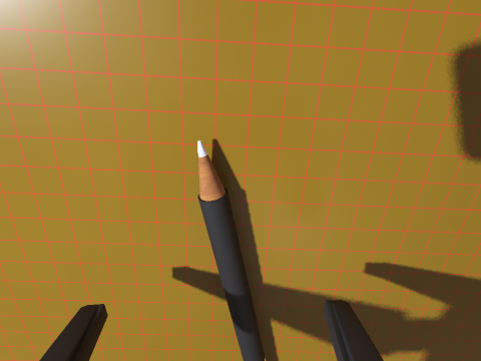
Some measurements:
To center pixel <44, 220> on the tool axis, the gripper moves 3 in to the left and 1 in up.
Measured at the fingertips, my distance to pixel <430, 357> is 5 in.
Along the tool axis, pixel <44, 220> sits beyond the tool tip by 1 in.
